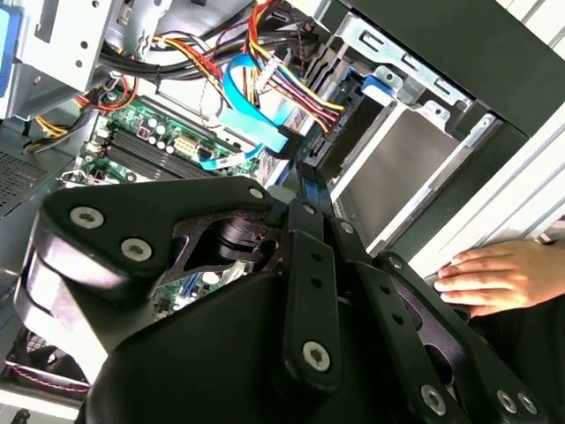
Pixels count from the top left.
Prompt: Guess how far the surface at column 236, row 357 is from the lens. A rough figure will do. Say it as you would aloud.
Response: seven centimetres

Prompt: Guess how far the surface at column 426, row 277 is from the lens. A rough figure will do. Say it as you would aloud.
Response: forty-seven centimetres

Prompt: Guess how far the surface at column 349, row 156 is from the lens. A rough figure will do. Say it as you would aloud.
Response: twenty-one centimetres

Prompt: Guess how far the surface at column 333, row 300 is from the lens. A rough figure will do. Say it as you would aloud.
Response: eight centimetres

